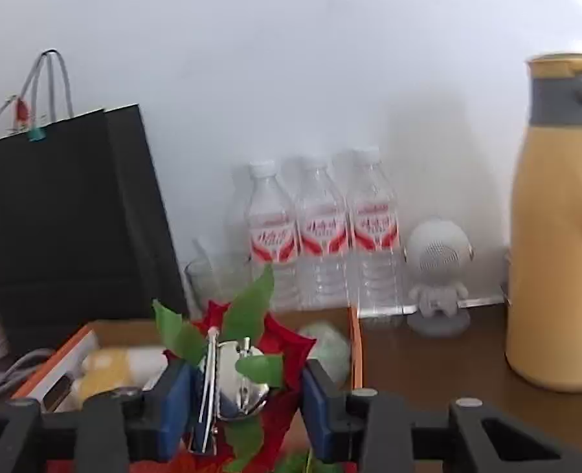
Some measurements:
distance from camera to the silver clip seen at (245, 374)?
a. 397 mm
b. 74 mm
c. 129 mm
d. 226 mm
c. 129 mm
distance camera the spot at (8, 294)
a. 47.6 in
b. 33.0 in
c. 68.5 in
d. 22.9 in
d. 22.9 in
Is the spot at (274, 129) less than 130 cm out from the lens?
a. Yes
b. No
a. Yes
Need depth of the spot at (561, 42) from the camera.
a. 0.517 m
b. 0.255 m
a. 0.517 m
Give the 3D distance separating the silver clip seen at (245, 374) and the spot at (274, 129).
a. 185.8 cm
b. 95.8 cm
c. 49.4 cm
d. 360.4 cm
c. 49.4 cm
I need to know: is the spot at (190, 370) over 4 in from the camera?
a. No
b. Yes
b. Yes
